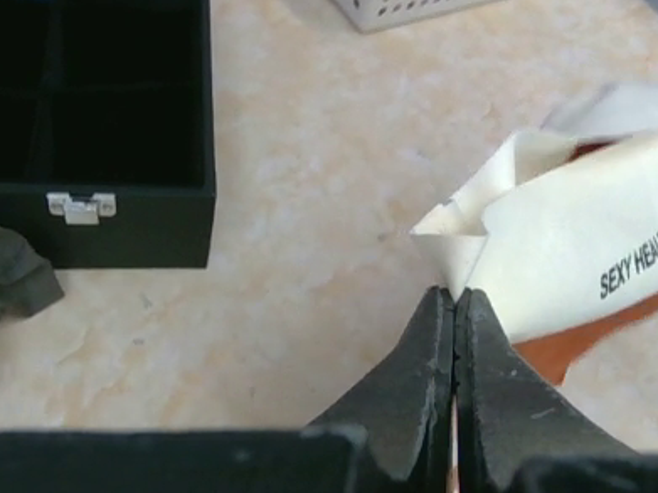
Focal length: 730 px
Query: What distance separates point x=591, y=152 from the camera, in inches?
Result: approx. 7.0 inches
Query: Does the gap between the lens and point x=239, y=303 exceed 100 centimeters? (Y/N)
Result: N
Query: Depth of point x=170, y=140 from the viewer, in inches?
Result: approx. 17.8 inches
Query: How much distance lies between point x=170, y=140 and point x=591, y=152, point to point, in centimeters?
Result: approx. 32.0 centimeters
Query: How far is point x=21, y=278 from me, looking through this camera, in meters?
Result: approx. 0.406 meters
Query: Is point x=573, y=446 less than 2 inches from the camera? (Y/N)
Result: N
